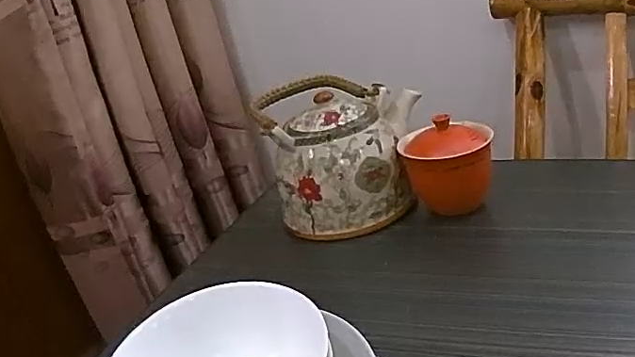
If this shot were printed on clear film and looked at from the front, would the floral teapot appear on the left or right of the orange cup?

left

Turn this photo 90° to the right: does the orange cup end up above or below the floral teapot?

below

